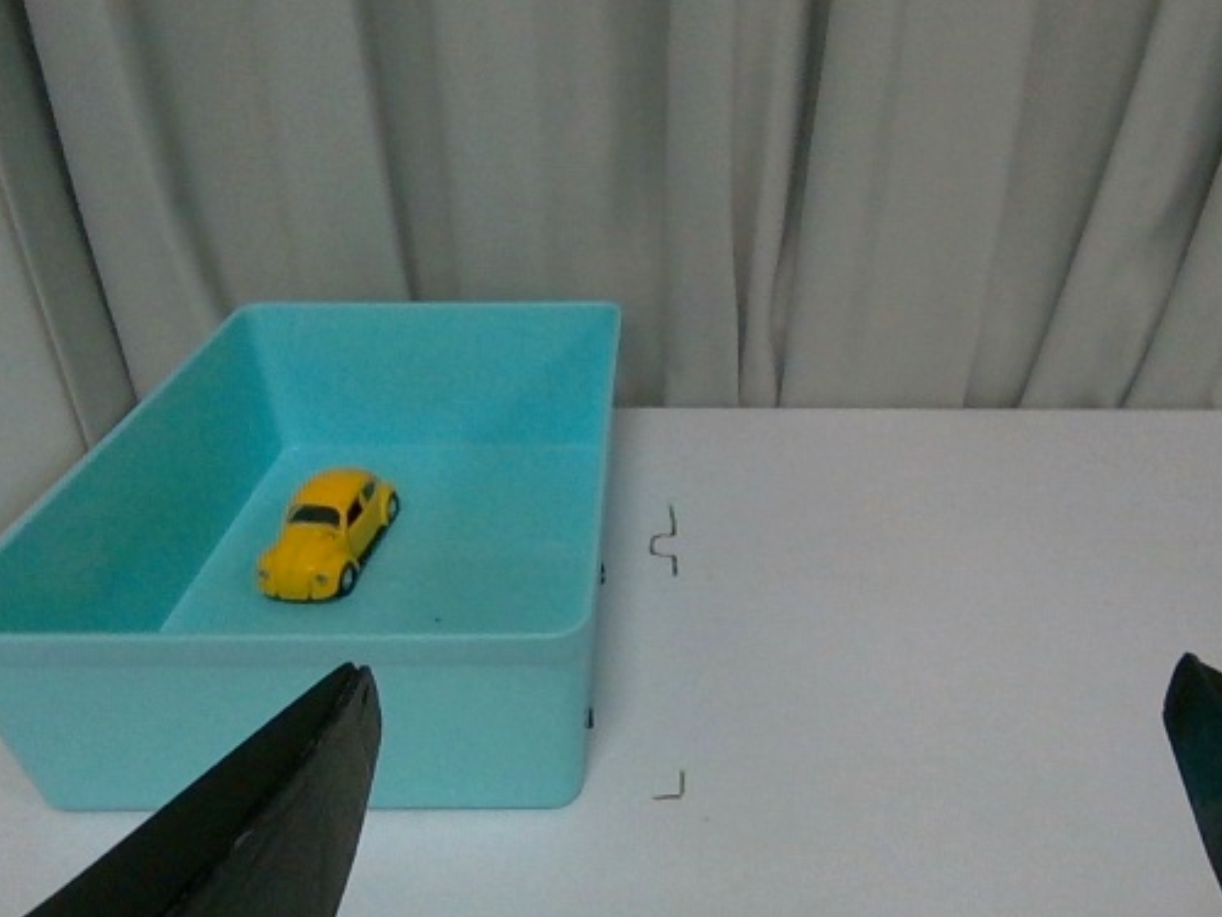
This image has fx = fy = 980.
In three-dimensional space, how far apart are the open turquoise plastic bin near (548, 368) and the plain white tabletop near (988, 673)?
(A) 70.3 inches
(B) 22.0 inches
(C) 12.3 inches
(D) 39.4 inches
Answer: (C) 12.3 inches
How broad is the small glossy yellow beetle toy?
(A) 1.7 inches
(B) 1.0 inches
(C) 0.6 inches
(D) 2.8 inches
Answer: (A) 1.7 inches
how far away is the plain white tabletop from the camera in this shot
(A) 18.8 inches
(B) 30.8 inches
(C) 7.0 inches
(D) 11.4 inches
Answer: (A) 18.8 inches
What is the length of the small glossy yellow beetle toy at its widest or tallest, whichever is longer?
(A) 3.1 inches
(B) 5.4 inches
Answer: (A) 3.1 inches
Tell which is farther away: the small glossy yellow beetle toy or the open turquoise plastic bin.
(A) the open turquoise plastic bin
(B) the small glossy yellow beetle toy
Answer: (A) the open turquoise plastic bin
